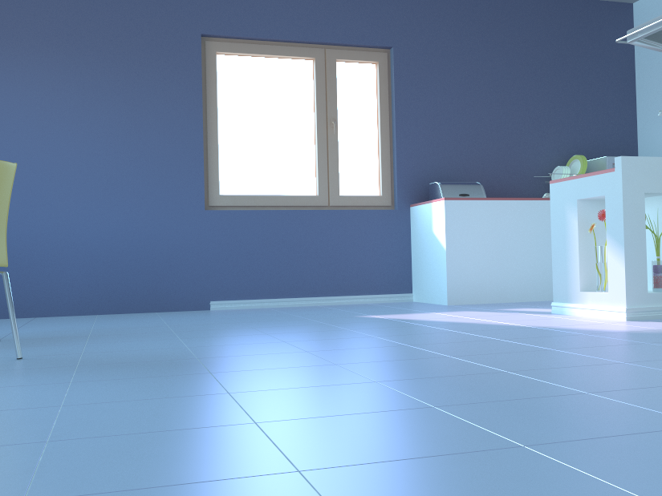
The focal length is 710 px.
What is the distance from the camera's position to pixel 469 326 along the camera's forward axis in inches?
132

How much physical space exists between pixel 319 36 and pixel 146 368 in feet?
12.2

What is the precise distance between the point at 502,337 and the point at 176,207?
9.41 feet

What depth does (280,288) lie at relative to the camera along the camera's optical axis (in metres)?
5.20

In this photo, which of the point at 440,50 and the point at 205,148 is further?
the point at 440,50

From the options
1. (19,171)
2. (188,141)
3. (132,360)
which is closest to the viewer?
(132,360)

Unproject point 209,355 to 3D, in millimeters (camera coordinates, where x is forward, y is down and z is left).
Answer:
(2508, 379, 427)

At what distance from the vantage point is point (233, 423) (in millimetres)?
1420

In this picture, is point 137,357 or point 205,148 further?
point 205,148

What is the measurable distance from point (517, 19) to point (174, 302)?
140 inches

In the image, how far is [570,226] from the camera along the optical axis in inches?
152

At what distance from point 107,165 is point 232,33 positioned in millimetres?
1311

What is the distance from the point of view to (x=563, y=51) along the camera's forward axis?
19.5 ft

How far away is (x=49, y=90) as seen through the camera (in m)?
4.78

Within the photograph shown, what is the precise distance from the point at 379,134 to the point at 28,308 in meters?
2.82

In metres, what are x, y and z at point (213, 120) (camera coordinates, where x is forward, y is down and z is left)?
(5.13, -0.92, 0.85)

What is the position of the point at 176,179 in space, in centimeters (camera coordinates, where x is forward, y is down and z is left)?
(501, -48, 108)

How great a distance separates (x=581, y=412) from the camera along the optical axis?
1.45m

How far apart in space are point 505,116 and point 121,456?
16.8 feet

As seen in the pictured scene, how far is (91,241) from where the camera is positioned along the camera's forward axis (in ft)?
15.9

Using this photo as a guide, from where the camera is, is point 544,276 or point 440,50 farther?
point 440,50

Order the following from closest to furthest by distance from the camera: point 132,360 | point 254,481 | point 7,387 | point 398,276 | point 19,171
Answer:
1. point 254,481
2. point 7,387
3. point 132,360
4. point 19,171
5. point 398,276

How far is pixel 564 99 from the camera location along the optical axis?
5946 mm
